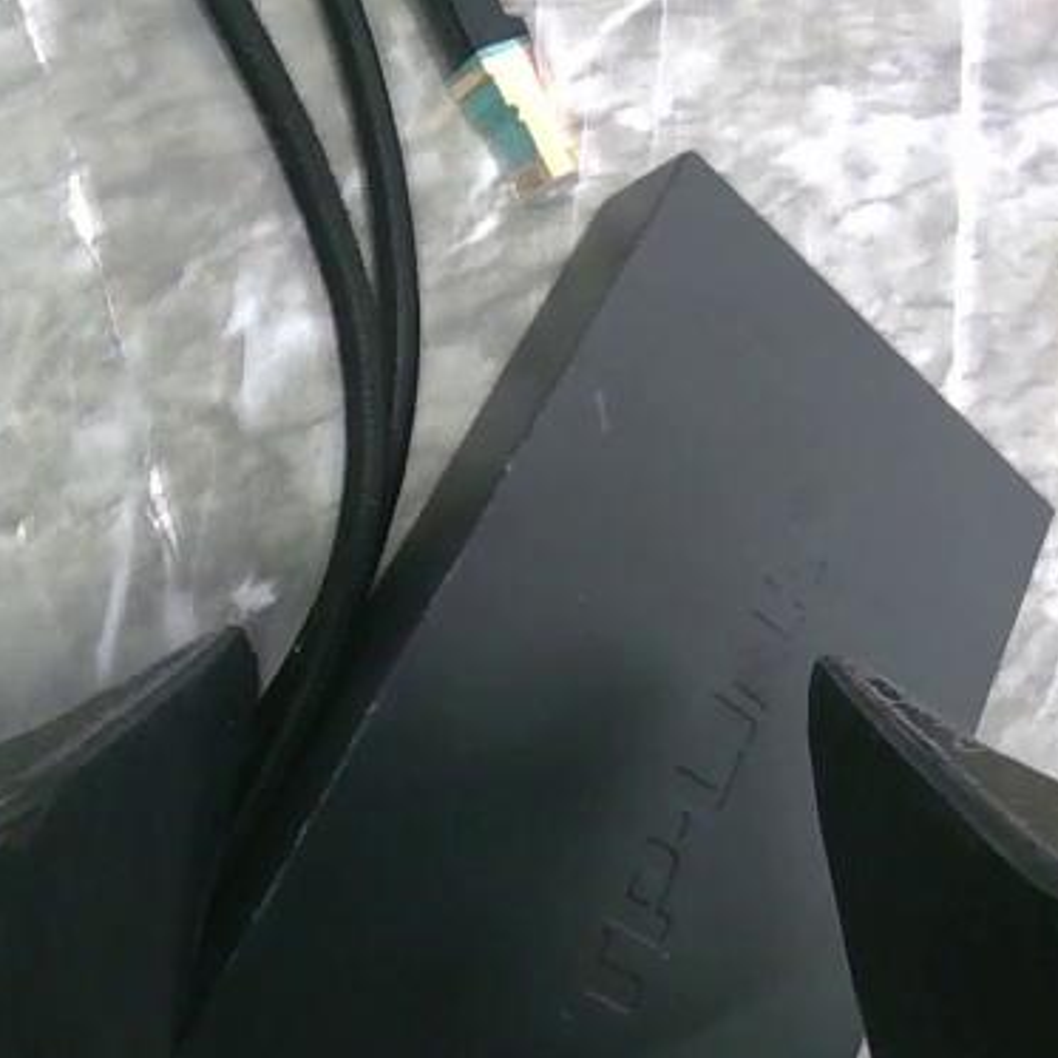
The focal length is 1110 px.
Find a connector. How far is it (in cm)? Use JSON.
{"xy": [480, 41], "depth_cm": 17.4}
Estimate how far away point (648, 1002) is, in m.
0.16
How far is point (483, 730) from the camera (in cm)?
14.6
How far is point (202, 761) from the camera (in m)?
0.13
